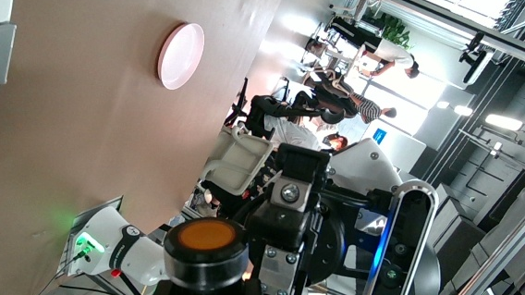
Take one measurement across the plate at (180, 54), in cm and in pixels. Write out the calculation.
Actual size ~ 18.5 cm
Edge pixels: (164, 86), (196, 24)
Size in pixels = sqrt((196 - 164)**2 + (86 - 24)**2) = 70 px
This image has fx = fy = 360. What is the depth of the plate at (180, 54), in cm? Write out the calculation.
Depth = focal length * actual size / size in pixels = 360 * 18.5 / 70 = 95.1 cm
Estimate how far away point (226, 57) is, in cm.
126.2
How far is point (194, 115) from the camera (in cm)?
127.4
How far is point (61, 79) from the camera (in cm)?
65.5
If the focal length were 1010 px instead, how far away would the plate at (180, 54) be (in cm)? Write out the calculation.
Depth = focal length * actual size / size in pixels = 1010 * 18.5 / 70 = 266.9 cm
